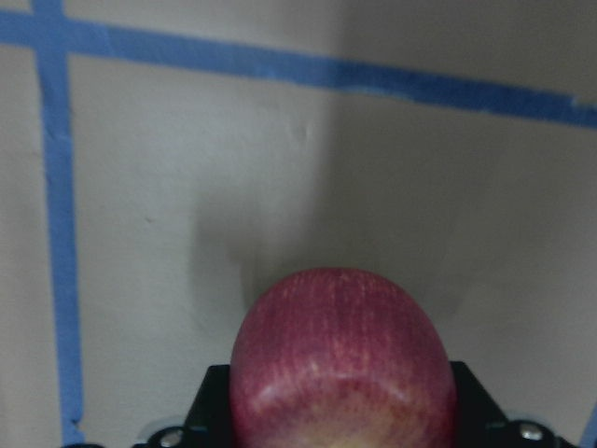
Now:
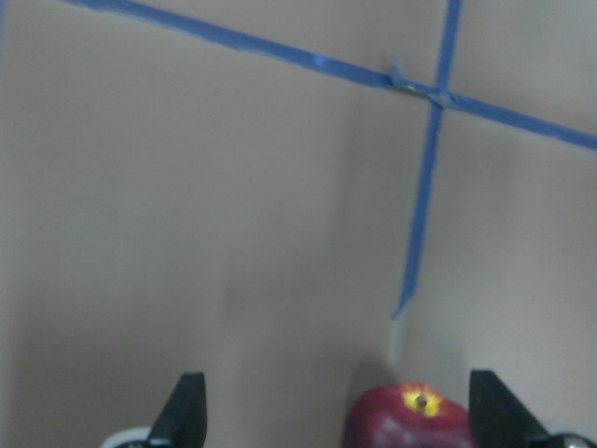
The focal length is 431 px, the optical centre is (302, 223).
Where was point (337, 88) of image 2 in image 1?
out of view
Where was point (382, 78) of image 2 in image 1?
out of view
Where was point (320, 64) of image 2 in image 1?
out of view
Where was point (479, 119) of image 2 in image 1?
out of view
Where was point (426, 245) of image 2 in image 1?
out of view
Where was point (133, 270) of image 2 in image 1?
out of view
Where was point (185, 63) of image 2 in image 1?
out of view
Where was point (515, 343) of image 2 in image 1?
out of view
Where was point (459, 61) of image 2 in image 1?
out of view
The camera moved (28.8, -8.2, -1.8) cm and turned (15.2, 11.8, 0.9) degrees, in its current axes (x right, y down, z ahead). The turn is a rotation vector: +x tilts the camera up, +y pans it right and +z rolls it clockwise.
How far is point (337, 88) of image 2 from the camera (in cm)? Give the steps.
In image 1: out of view, so can't triangulate
Depth by eye ≈ 27.1 cm
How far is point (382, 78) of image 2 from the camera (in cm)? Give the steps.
In image 1: out of view, so can't triangulate
Depth by eye ≈ 27.7 cm
